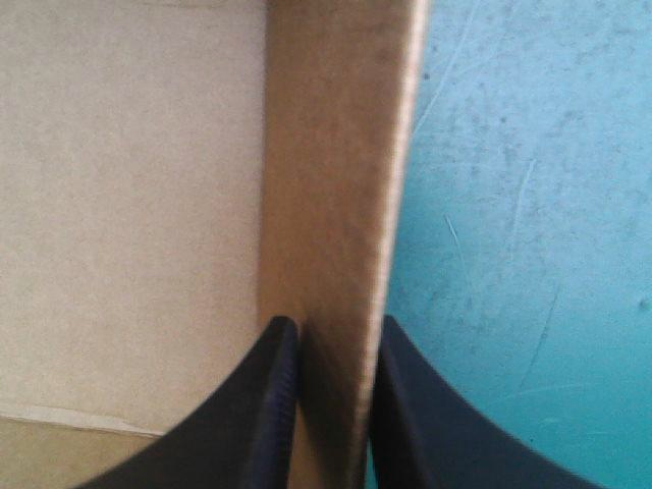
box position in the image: column 123, row 184
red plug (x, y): Not in this picture
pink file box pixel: Not in view
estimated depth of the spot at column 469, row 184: 7.3 inches
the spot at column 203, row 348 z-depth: 7.7 inches
